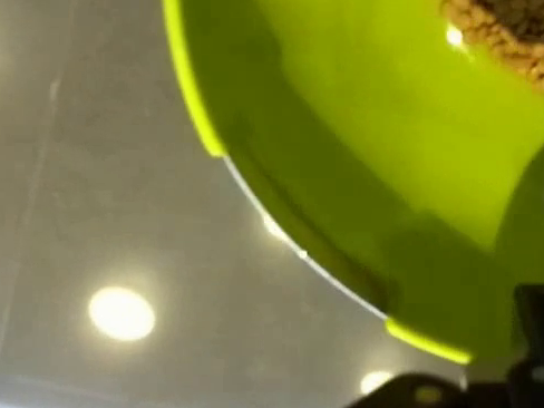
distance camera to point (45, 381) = 0.40 meters.
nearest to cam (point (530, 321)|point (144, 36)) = Point (530, 321).
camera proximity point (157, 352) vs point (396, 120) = Point (396, 120).
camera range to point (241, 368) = 0.37 meters.
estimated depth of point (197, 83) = 0.19 meters.
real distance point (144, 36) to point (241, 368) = 0.15 meters.
